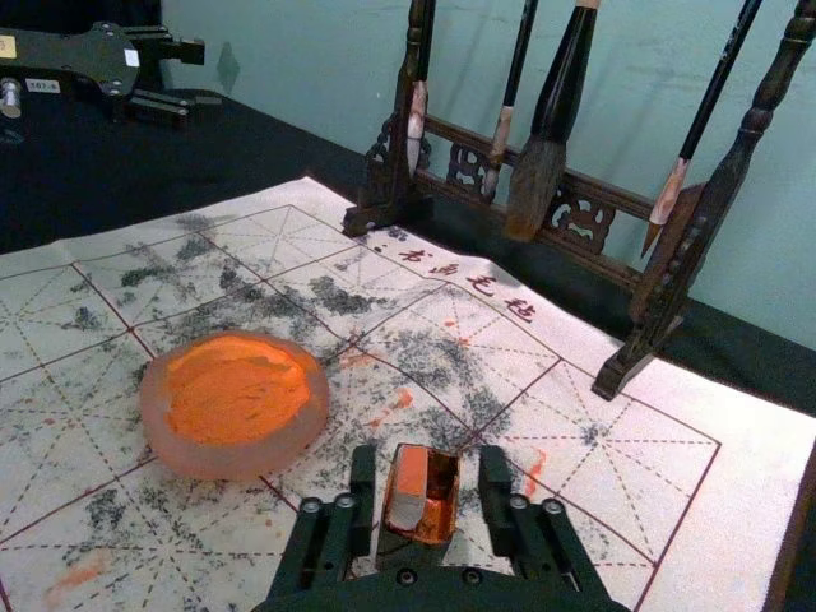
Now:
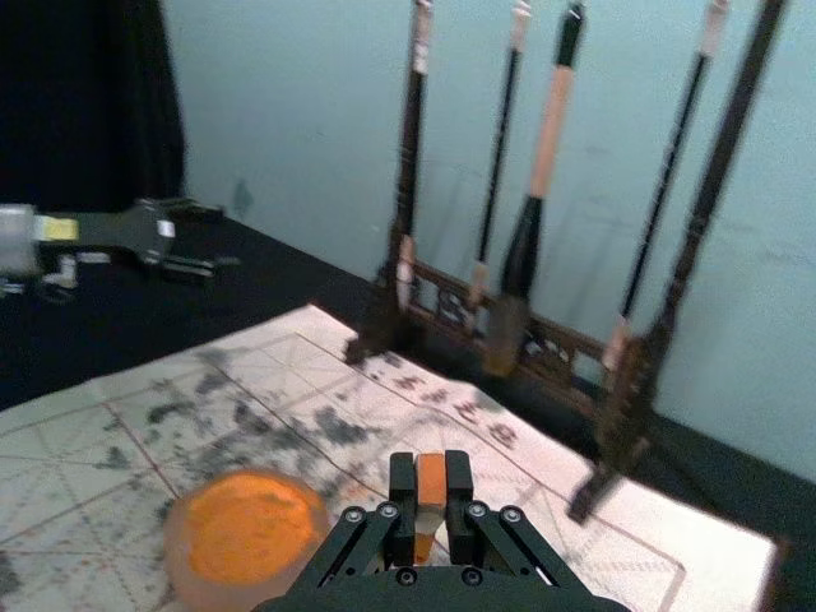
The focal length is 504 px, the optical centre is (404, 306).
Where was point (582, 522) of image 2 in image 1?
[609, 398]
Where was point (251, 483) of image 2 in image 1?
[240, 347]
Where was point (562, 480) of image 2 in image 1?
[587, 356]
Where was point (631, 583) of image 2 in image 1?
[665, 456]
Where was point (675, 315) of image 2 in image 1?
[748, 156]
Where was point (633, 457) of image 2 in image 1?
[666, 334]
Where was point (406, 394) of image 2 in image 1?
[412, 266]
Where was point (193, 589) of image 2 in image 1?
[173, 449]
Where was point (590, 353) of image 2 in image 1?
[633, 210]
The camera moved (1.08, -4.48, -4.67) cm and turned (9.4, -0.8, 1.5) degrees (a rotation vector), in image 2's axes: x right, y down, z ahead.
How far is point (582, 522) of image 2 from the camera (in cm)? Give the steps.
Match in image 1: (609, 398)
Lens distortion: small
Corrected for the turn = (609, 398) rotated by (-9.4, 0.8, -1.5) degrees = (630, 482)
Disparity in x = 630 − 582 = 48 px
Pixels from centre = 630 − 404 = 226 px
Depth = (focal length × move right − pixels from centre × move ahead) ÷ disparity = (504 × 1.08 − 226 × (-4.67)) ÷ 48 = (544.32 − (-1055.42)) ÷ 48 = 1599.74 ÷ 48 = 33.3 cm
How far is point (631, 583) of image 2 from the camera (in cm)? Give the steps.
Match in image 1: (665, 456)
Lens distortion: small
Corrected for the turn = (665, 456) rotated by (-9.4, 0.8, -1.5) degrees = (697, 545)
Disparity in x = 697 − 631 = 66 px
Pixels from centre = 697 − 404 = 293 px
Depth = (focal length × move right − pixels from centre × move ahead) ÷ disparity = (504 × 1.08 − 293 × (-4.67)) ÷ 66 = (544.32 − (-1368.31)) ÷ 66 = 1912.63 ÷ 66 = 29.0 cm
